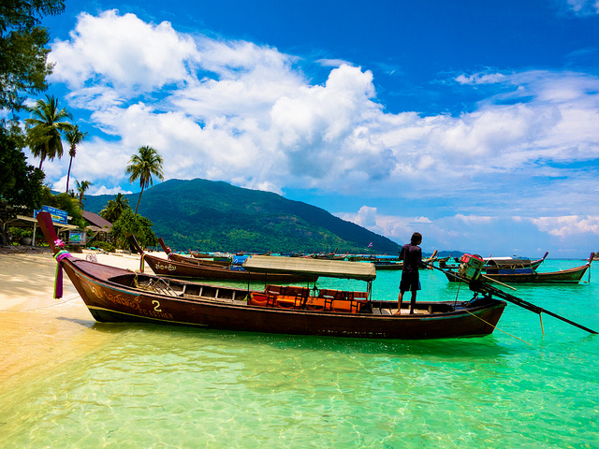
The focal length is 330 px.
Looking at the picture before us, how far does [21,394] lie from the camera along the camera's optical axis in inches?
241

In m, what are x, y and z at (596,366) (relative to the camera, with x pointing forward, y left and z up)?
(9.43, -8.61, -4.11)

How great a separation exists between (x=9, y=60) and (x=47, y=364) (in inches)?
854

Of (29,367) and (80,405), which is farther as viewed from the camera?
(29,367)

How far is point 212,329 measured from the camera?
10.9m

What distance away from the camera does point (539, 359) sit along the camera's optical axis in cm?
981

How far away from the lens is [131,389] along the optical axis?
6.55 meters

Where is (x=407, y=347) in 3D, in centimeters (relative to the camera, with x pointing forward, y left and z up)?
(1017, -338, -385)

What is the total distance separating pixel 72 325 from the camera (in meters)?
10.6

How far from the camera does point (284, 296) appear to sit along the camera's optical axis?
38.3 ft

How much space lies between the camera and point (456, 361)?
9.24 metres

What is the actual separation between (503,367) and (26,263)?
2439 cm

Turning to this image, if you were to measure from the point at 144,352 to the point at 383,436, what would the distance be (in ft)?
21.2

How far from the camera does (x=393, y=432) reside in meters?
5.59

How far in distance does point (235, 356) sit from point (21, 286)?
11.2m

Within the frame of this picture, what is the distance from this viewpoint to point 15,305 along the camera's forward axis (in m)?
11.5

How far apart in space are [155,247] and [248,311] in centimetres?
6831

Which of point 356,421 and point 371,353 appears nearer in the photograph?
point 356,421

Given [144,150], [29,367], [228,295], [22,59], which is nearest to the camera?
[29,367]

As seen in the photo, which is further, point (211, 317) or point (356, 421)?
point (211, 317)

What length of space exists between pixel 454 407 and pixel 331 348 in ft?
12.9

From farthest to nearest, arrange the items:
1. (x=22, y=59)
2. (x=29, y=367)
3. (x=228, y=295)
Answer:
(x=22, y=59)
(x=228, y=295)
(x=29, y=367)

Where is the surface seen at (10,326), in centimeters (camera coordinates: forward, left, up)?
(942, 836, -297)
